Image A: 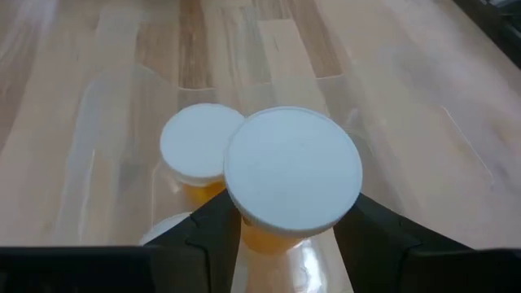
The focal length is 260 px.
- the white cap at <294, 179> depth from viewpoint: 83 mm.
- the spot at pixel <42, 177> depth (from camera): 188 mm.
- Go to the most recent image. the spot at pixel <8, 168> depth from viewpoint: 190 mm.
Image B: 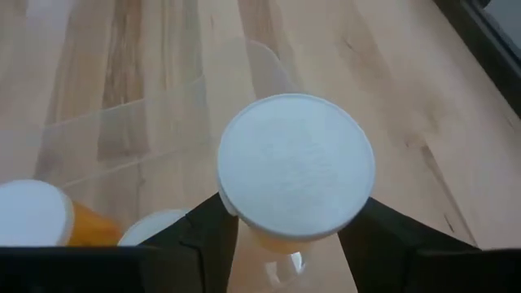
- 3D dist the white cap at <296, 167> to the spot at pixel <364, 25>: 262 mm.
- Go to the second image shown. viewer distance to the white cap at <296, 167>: 74 mm.
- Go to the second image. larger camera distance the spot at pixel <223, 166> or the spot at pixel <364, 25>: The spot at pixel <364, 25>.
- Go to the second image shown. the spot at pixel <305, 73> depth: 244 mm.
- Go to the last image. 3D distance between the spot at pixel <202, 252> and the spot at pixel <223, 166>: 24 mm.
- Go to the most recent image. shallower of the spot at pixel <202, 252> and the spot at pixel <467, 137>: The spot at pixel <202, 252>.
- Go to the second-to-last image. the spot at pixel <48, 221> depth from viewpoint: 172 mm.
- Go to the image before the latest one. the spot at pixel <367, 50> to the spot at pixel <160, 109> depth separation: 58 mm.
